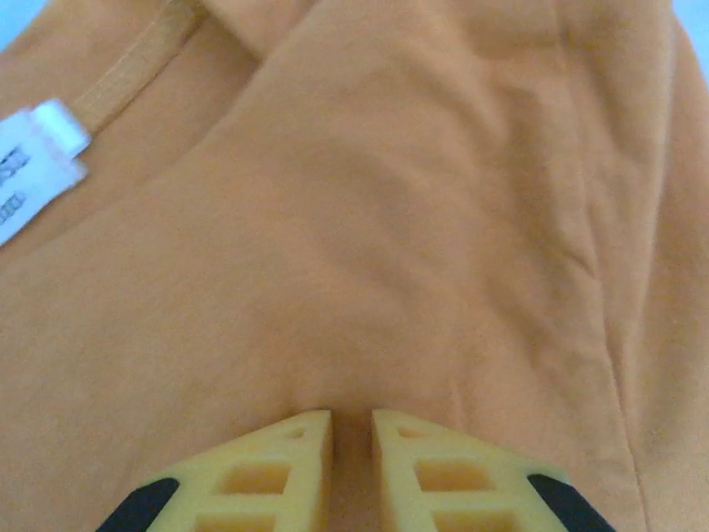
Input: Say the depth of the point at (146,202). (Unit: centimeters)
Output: ~10.5 centimetres
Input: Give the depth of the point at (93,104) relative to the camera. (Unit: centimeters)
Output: ~10.3 centimetres
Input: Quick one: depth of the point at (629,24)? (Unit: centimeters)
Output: ~11.4 centimetres
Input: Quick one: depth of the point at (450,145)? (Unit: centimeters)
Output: ~11.2 centimetres
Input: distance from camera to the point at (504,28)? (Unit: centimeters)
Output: ~11.6 centimetres
